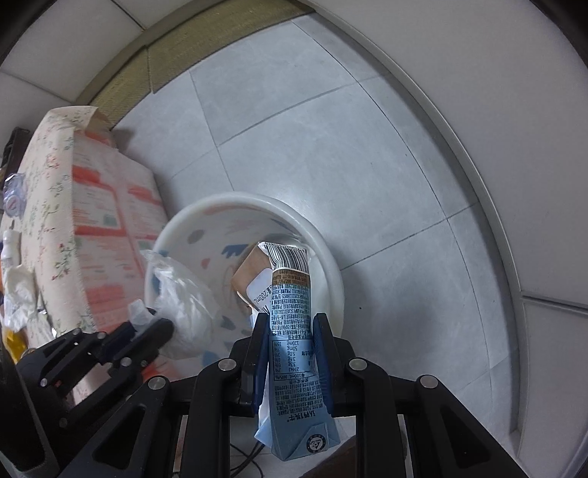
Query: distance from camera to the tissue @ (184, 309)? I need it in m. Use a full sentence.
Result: Seen from the camera, the tissue @ (184, 309) lies at a depth of 0.146 meters.
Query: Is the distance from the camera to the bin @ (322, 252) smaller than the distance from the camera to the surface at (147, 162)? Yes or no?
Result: yes
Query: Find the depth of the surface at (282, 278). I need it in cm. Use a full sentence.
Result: Along the camera's viewing axis, the surface at (282, 278) is 11.9 centimeters out.
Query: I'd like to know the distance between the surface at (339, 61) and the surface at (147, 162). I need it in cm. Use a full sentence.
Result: From the surface at (339, 61) to the surface at (147, 162) it is 45.8 centimeters.
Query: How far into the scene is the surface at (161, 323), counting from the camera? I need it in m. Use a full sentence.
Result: From where the picture was taken, the surface at (161, 323) is about 0.135 meters away.
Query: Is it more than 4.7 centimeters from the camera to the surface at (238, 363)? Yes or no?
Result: yes
